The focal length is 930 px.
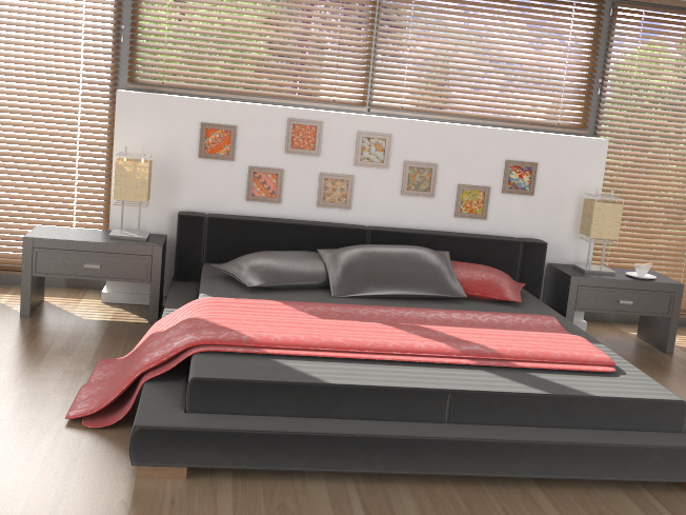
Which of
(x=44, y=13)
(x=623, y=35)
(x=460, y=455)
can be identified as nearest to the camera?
(x=460, y=455)

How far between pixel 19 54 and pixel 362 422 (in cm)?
334

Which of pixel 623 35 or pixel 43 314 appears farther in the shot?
pixel 623 35

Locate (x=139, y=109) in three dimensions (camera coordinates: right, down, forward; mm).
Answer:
(-1129, -825, 5243)

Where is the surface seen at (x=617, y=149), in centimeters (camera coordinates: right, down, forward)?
(178, -70, 598)

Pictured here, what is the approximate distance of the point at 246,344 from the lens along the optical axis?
355 cm

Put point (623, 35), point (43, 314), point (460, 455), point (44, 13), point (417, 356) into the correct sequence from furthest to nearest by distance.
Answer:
point (623, 35) > point (44, 13) > point (43, 314) > point (417, 356) > point (460, 455)

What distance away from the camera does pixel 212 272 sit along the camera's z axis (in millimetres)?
4990

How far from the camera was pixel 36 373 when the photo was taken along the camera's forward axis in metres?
4.06

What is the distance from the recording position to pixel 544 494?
3.25 m

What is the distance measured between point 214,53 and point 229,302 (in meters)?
1.92

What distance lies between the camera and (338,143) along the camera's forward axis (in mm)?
5413

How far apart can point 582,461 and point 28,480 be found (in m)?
1.86

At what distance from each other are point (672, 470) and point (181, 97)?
330 centimetres

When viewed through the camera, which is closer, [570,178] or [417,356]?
[417,356]

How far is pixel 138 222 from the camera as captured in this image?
5143mm

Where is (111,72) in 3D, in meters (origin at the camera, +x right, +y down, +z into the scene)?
(-1.34, -1.07, 5.46)

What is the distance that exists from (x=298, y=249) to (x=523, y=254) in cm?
133

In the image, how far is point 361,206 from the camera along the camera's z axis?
18.0ft

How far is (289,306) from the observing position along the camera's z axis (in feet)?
13.9

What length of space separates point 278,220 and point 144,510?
2.61m

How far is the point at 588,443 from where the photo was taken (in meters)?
3.27

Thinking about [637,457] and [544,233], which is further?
[544,233]
